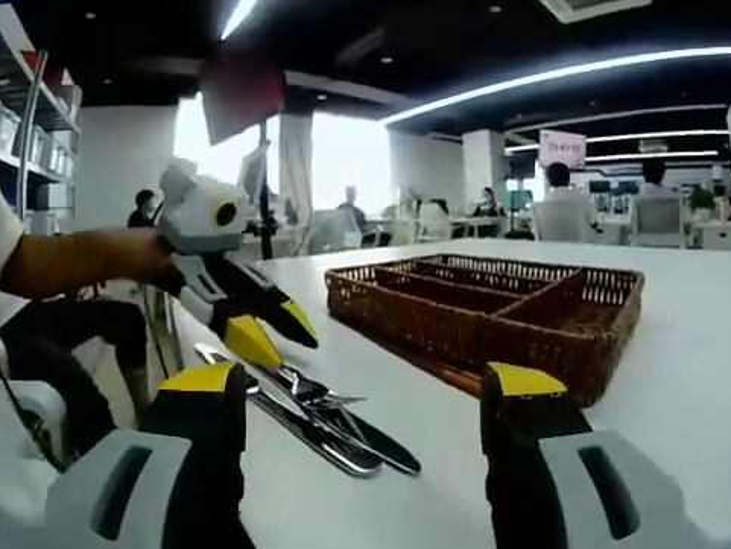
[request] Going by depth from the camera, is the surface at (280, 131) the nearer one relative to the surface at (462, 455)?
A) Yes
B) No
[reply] B
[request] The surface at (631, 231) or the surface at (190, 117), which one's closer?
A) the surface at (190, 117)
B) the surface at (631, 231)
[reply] B
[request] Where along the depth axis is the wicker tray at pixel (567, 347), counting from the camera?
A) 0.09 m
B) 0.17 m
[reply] B
